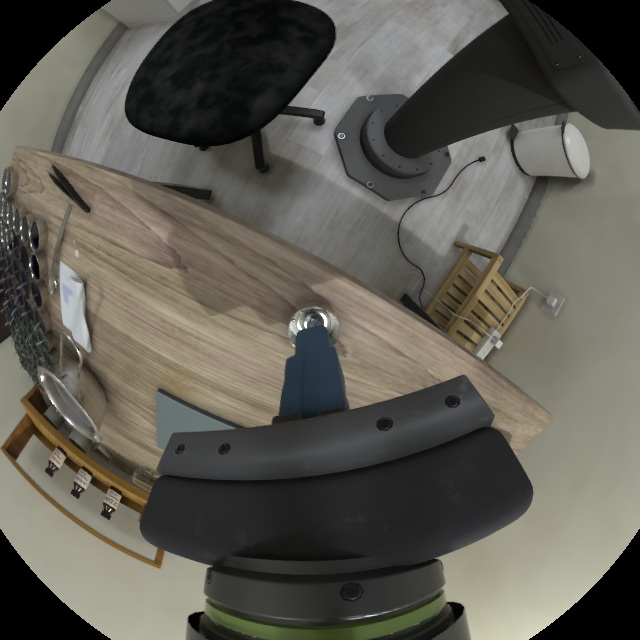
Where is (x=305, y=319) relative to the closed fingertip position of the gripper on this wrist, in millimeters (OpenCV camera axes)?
(-7, -13, 20)

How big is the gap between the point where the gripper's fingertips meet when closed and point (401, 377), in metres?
0.105

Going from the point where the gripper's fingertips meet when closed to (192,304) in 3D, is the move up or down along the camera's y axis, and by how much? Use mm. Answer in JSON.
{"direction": "up", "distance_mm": 25}

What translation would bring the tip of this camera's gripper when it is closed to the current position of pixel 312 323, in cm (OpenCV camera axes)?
(-0.2, -1.0, 1.3)

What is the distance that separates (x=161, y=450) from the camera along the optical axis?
27.2 cm

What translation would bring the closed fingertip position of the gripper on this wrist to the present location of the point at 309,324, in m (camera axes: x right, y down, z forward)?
(-0.004, -0.010, 0.013)

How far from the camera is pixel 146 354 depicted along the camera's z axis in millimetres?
186

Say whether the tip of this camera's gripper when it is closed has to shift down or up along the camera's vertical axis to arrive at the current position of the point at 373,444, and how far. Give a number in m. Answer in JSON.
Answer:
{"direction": "down", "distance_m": 0.019}

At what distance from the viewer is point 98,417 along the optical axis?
0.599ft

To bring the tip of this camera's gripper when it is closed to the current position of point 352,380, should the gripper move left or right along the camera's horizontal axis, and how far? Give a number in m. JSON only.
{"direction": "right", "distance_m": 0.033}

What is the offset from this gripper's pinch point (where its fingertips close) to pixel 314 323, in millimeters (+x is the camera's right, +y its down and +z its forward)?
(0, -10, 13)

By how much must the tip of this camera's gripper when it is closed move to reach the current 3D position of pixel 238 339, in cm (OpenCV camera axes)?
(-6.3, 0.3, 2.7)

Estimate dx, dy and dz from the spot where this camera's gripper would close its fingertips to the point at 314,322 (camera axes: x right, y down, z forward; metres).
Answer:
(0.000, -0.011, 0.013)

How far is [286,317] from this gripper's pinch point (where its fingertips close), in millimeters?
33

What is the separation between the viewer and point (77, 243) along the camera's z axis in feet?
0.421

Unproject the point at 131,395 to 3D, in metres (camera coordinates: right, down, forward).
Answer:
(-0.242, 0.097, 0.214)

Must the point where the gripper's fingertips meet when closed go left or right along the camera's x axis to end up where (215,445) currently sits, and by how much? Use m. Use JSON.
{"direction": "left", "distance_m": 0.031}
